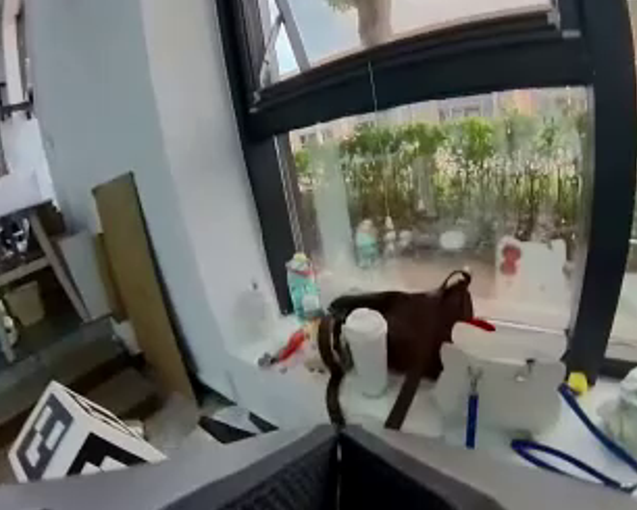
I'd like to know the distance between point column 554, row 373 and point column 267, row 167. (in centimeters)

93.6

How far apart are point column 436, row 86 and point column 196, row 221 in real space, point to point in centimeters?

68.8

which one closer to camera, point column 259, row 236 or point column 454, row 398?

point column 454, row 398

